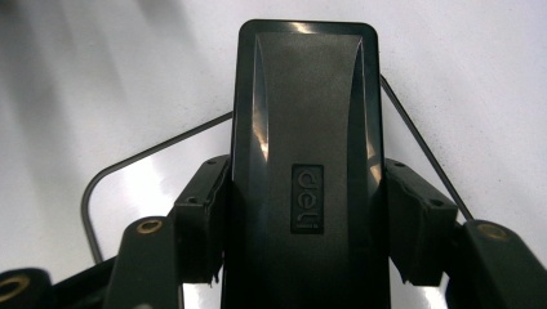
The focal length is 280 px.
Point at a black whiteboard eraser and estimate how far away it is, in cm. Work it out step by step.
Pixel: (303, 160)
Endpoints: (232, 164), (382, 164)
Size in the image = 382 - 232 = 150 px
Physical size: about 4.2 cm
Distance from the camera = focal length * physical size / size in the image = 280 * 4.2 / 150 = 7.8 cm
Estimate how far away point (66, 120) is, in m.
0.146
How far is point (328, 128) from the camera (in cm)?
7.9
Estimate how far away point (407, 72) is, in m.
0.151
